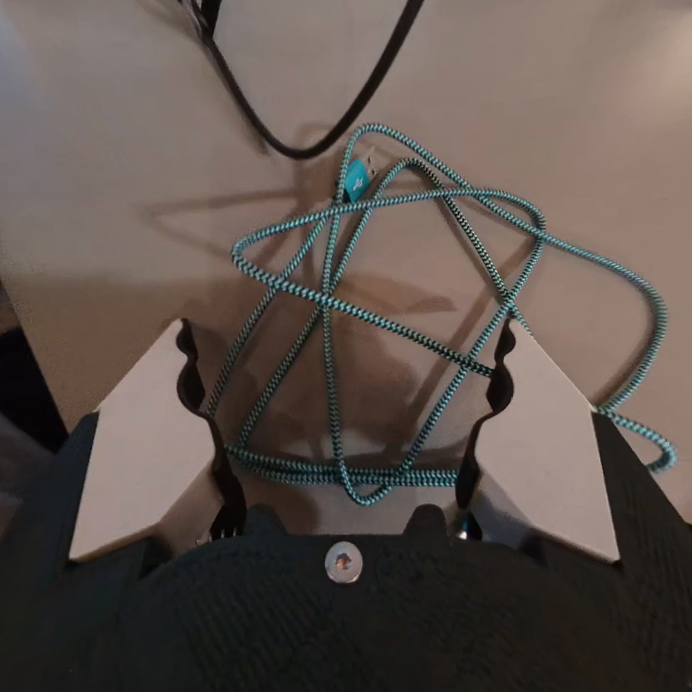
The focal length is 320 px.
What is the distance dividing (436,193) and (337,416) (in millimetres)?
120

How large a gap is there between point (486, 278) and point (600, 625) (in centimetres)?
14.1

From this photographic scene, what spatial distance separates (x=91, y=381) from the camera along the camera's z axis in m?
0.138

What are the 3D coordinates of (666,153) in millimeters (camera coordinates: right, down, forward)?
(186, -112, 184)

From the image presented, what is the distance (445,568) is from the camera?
0.050m

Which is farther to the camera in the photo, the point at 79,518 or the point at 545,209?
the point at 545,209

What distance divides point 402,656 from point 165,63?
9.63 inches

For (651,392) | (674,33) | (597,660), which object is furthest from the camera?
(674,33)

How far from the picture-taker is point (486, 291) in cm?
16.1

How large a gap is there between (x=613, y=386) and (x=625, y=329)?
1.20 inches

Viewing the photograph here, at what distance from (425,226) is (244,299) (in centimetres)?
9.7

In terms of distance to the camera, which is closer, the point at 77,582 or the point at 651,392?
the point at 77,582

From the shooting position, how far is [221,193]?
0.513 ft

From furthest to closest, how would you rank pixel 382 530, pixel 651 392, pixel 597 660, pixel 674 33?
pixel 674 33 → pixel 651 392 → pixel 382 530 → pixel 597 660

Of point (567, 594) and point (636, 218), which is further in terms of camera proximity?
point (636, 218)

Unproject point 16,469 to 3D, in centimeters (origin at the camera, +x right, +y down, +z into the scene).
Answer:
(-22.8, 8.5, 22.6)

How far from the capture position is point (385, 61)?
152mm

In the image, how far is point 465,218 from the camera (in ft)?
0.546

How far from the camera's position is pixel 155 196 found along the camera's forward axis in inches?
6.02

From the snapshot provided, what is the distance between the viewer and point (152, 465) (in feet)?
0.230

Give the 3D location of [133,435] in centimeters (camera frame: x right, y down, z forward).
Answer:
(-5.0, 2.1, 7.7)

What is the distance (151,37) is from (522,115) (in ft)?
0.673

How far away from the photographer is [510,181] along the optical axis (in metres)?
0.172
